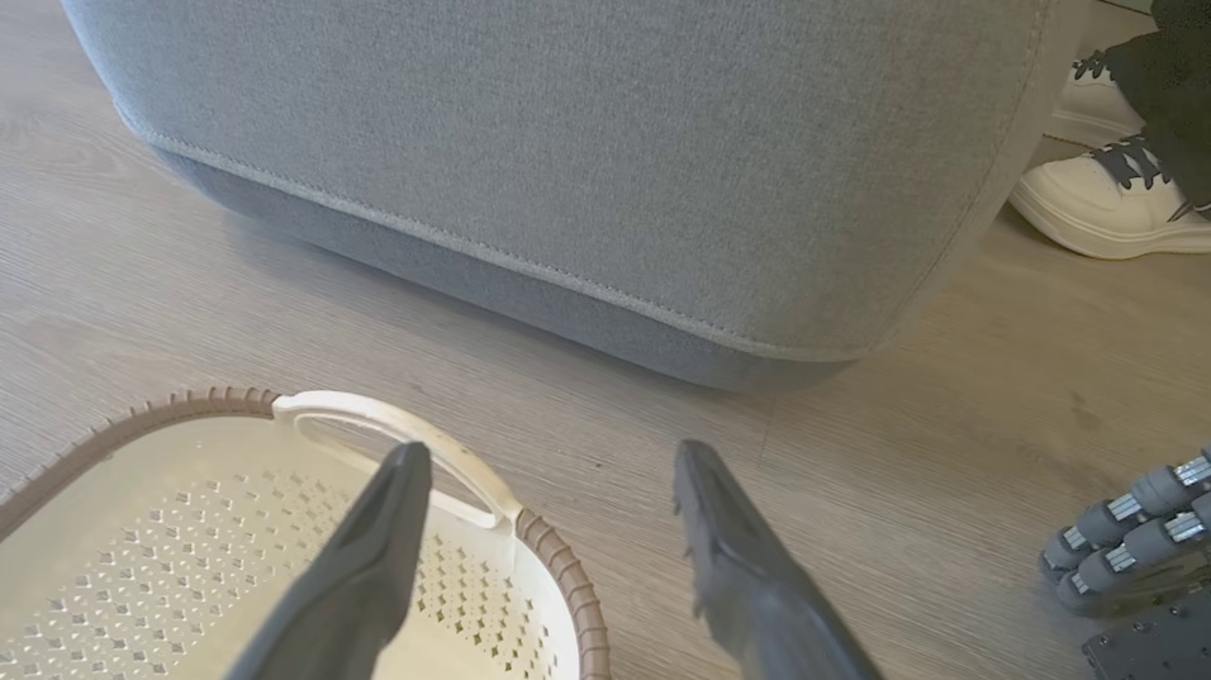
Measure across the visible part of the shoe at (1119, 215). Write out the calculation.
True span ≈ 11.2 cm
Edge pixels: (1085, 255), (1162, 165)
Apparent span = √((1162 - 1085)² + (255 - 165)²) = 118 px
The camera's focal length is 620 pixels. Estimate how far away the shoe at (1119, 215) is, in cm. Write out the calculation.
Distance = focal length · true span / apparent span = 620 · 11.2 / 118 = 58.8 cm
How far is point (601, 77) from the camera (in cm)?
27.1
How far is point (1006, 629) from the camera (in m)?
0.382
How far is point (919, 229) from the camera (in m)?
0.283
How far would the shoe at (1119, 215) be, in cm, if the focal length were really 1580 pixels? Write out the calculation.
Distance = focal length · true span / apparent span = 1580 · 11.2 / 118 = 150.0 cm
